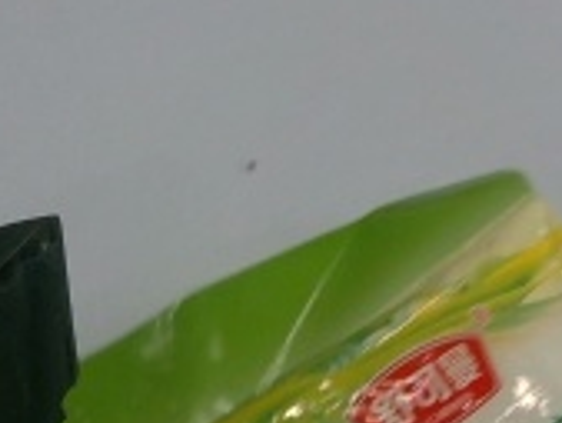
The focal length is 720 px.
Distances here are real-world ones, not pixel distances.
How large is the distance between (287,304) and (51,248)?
105 mm

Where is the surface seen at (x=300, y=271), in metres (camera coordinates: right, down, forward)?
(0.006, 0.016, 0.189)

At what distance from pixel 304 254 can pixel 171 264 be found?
0.139 ft

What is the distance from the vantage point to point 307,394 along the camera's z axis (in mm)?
162

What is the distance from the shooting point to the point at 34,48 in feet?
0.874

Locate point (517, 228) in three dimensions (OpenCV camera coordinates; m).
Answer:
(0.068, 0.005, 0.202)

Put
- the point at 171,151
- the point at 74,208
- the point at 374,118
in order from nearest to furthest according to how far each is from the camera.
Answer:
the point at 74,208
the point at 171,151
the point at 374,118

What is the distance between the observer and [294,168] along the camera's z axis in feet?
0.805

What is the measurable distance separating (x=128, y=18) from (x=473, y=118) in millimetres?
139

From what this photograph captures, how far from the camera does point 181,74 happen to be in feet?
0.881

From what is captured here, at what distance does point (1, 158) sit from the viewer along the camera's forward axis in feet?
0.756

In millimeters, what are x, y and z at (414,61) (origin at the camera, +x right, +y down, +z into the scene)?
(56, -62, 297)

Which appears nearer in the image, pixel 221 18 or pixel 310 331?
pixel 310 331

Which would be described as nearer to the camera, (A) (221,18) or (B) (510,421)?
(B) (510,421)

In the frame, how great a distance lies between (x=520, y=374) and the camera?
6.73 inches

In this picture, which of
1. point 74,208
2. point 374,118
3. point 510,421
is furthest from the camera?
point 374,118

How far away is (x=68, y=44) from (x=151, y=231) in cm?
9.1

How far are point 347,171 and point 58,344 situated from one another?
17.5 centimetres

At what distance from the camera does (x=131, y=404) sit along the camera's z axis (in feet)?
0.548

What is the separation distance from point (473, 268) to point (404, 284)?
21mm

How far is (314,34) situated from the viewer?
0.976 ft

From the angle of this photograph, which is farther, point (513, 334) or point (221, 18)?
point (221, 18)

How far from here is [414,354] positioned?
0.172 meters
